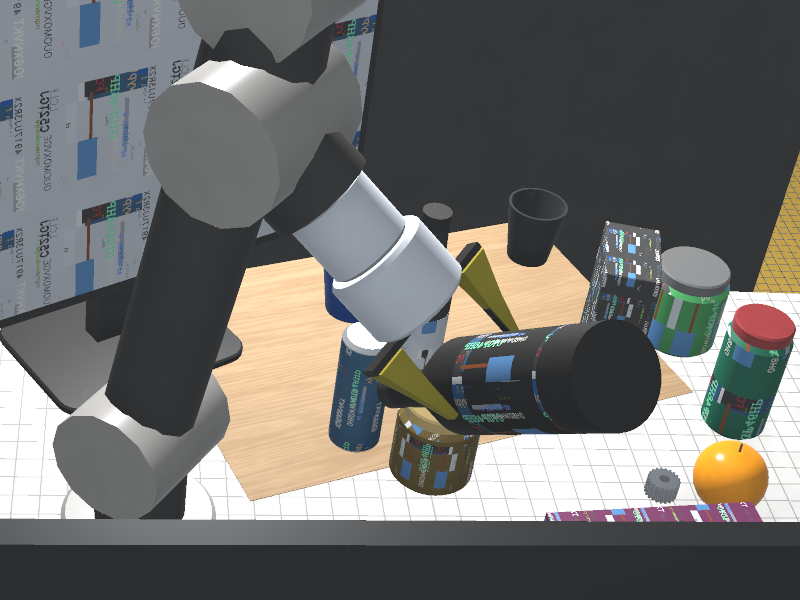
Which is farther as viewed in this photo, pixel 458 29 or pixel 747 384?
pixel 458 29

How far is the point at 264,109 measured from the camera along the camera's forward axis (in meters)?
1.01

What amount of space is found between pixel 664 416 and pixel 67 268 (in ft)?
2.16

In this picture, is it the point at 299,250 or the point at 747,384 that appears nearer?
the point at 747,384

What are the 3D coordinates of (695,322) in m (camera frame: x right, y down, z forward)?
(0.334, 0.025, 1.756)

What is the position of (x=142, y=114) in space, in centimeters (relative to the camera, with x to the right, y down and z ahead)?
(-25.0, -18.0, 151.0)

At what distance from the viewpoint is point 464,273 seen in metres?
1.15

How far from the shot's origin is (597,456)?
1631mm

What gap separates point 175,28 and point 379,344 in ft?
1.18

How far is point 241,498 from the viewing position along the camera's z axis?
4.948 feet

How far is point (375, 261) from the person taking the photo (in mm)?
1090

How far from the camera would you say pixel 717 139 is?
7.112 feet

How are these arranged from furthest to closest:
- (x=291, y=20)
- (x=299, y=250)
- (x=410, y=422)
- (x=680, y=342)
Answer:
(x=299, y=250) → (x=680, y=342) → (x=410, y=422) → (x=291, y=20)

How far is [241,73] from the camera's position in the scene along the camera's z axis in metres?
1.03

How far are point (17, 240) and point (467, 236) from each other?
0.63 meters

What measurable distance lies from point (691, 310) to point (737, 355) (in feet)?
0.43

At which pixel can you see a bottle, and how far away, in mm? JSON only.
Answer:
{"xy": [544, 380], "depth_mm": 1042}

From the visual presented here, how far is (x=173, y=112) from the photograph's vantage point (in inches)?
40.79

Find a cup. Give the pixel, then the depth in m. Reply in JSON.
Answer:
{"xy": [533, 225], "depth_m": 1.855}
